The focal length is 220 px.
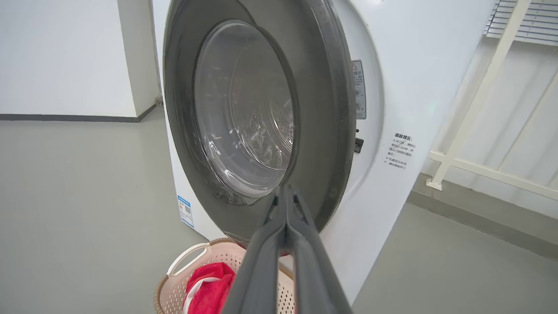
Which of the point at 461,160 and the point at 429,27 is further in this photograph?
the point at 461,160

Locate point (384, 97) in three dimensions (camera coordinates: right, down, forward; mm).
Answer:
(141, -75, 277)

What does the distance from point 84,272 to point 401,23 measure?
0.860m

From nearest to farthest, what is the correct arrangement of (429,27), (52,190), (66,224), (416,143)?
(429,27)
(416,143)
(66,224)
(52,190)

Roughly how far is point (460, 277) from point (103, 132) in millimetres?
1977

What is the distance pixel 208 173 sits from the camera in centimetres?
50.5

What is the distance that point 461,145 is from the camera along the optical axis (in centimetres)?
89.1

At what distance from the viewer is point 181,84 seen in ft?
1.527

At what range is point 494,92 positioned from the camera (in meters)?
0.867

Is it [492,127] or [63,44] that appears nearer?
[492,127]

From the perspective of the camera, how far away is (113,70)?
1.489 metres

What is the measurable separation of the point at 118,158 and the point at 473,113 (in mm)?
1661

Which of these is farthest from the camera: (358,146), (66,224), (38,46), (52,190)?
(38,46)

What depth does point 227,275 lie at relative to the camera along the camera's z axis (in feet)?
1.666

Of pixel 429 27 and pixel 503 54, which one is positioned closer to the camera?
pixel 429 27

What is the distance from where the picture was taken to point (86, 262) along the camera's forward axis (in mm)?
574

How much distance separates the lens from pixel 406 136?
27.6cm

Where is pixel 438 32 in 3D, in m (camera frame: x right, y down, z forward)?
(0.178, -0.134, 0.226)

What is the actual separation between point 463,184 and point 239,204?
1.175 metres

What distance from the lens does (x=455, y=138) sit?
89.7 cm

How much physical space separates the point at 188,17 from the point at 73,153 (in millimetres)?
1219

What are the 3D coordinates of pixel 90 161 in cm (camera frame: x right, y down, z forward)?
(-93.8, 3.2, 106.3)

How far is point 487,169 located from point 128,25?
224.2 cm
